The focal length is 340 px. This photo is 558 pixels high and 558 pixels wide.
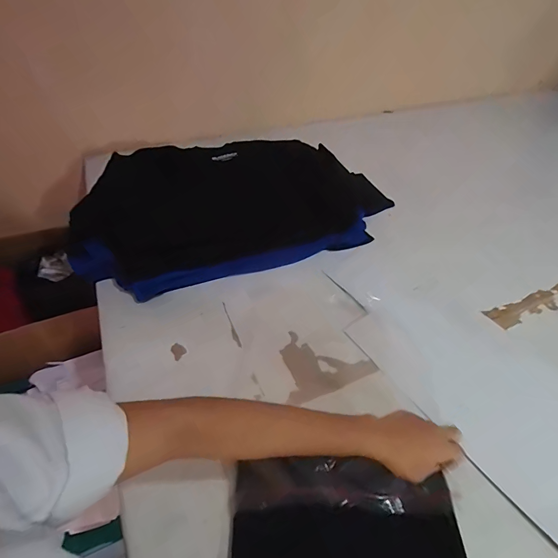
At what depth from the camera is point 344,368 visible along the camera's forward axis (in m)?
0.58

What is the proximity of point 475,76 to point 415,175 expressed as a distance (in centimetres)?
126.1

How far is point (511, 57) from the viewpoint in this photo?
5.632ft

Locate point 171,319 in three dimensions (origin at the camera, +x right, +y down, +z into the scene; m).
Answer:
(-0.204, 0.076, 0.642)

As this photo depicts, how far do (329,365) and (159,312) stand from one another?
1.100ft

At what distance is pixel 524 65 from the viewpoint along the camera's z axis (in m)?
1.75

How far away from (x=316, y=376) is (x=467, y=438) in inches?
9.10

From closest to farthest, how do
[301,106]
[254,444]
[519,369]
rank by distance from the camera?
[254,444] < [519,369] < [301,106]

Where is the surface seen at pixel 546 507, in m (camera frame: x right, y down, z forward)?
(0.335, 0.286, 0.423)

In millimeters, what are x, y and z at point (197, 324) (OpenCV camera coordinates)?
(-151, 84, 628)

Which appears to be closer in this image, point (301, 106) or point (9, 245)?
point (9, 245)

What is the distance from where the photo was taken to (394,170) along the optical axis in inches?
40.51

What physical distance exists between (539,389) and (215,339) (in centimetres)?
51.1

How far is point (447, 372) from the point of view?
54.7 centimetres

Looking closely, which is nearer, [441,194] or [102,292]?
[102,292]

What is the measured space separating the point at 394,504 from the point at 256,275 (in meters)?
0.46

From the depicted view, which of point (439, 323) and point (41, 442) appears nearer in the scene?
point (41, 442)

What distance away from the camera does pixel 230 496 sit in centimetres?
43.7

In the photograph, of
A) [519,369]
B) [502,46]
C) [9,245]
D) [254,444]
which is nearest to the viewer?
[254,444]

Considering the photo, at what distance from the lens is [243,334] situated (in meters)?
0.61

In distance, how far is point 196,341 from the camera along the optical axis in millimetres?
602

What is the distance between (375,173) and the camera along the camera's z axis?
104.1 cm

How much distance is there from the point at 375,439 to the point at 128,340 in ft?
1.49
